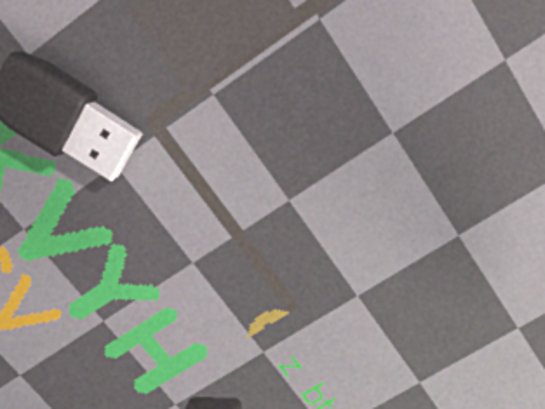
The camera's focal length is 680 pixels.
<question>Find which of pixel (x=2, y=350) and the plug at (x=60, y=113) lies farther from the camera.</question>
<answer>pixel (x=2, y=350)</answer>
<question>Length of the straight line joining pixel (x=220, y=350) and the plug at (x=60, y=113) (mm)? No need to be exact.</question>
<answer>around 66 millimetres</answer>
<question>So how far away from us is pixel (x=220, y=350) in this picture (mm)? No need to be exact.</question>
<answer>around 173 millimetres</answer>
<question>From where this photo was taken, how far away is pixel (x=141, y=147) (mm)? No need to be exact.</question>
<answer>around 162 millimetres</answer>
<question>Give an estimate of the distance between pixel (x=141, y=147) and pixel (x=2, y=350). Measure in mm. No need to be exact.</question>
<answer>around 67 millimetres</answer>
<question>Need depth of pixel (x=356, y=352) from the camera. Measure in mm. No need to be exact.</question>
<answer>around 167 millimetres</answer>
